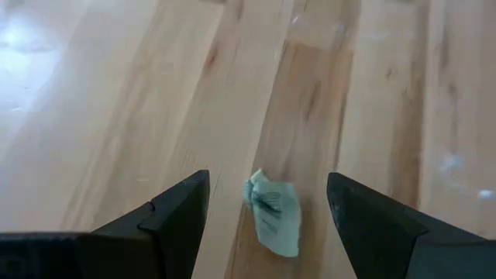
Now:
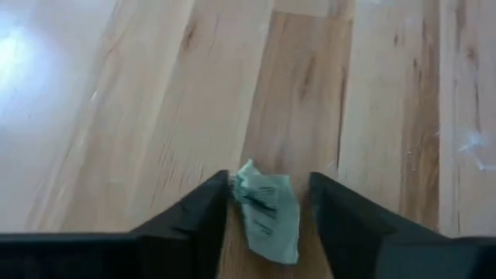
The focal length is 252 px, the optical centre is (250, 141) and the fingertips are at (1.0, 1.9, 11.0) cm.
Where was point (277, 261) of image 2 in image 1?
[280, 254]
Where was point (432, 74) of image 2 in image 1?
[418, 104]
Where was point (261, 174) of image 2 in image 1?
[269, 181]
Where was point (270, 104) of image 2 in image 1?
[279, 122]
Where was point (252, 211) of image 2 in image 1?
[261, 212]
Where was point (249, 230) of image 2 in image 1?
[258, 228]
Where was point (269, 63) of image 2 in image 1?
[280, 87]
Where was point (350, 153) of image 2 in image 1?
[346, 168]
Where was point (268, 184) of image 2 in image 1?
[275, 189]
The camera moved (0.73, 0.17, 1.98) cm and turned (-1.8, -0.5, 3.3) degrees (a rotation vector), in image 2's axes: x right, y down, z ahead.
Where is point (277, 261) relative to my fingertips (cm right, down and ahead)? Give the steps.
Match in image 1: (280, 254)
Lens distortion: small
Without the rotation = (280, 254) rotated by (1.8, 0.5, -3.3) degrees = (288, 243)
Disparity in y = 243 − 261 = -18 px
Pixels from centre = 243 − 141 = 102 px
Depth = (focal length × move down − pixels from centre × move ahead) / disparity = (252 × 0.17 − 102 × 1.98) / (-18) = (42.84 − 201.96) / (-18) = -159.12 / (-18) = 8.8 cm
Right of the camera = (x − centre x) × depth / focal length = (277 − 250) × 8.8 / 252 = 0.9 cm
Down from the camera = (y − centre y) × depth / focal length = (261 − 141) × 8.8 / 252 = 4.2 cm
From the fingertips = (right, down, depth) − fingertips = (0.9, 4.2, 8.8) − (1.0, 1.9, 11.0) = (-0.1, 2.3, -2.2) cm
Between the fingers? maybe
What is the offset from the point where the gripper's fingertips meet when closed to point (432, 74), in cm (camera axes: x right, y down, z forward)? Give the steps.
Match in image 1: (418, 104)
Lens distortion: small
Without the rotation = (418, 104) rotated by (1.8, 0.5, -3.3) degrees = (420, 86)
Disparity in x = 420 − 432 = -12 px
Pixels from centre = 420 − 250 = 170 px
Depth = (focal length × move right − pixels from centre × move ahead) / disparity = (252 × 0.73 − 170 × 1.98) / (-12) = (183.96 − 336.6) / (-12) = -152.64 / (-12) = 12.7 cm
Right of the camera ≈ 9.3 cm
Down from the camera ≈ -3.5 cm
From the fingertips = (right, down, depth) − fingertips = (9.3, -3.5, 12.7) − (1.0, 1.9, 11.0) = (8.3, -5.4, 1.7) cm
Between the fingers? no
